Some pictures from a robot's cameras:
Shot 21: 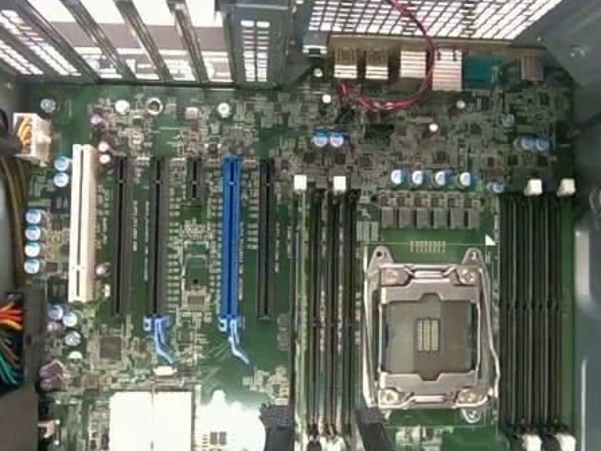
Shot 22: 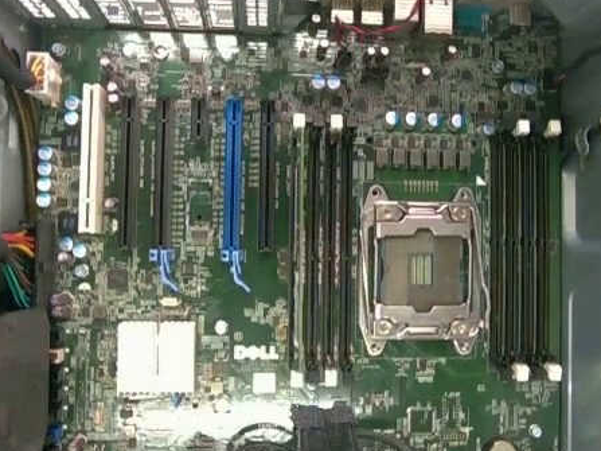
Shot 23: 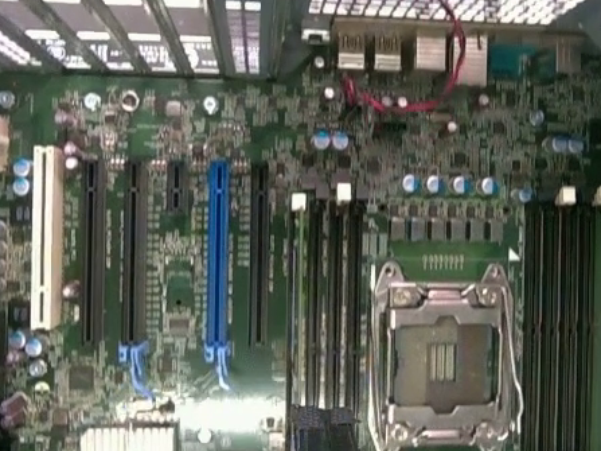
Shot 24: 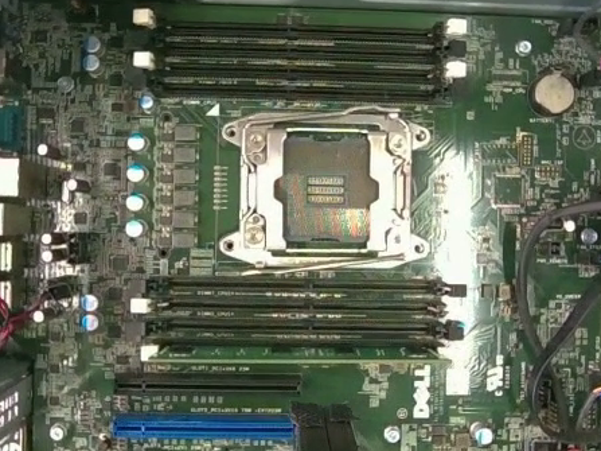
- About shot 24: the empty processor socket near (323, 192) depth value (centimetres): 26.5
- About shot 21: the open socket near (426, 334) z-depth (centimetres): 31.5
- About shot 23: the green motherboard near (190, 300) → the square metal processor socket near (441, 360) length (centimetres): 13.5
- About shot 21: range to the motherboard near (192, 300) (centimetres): 30.8
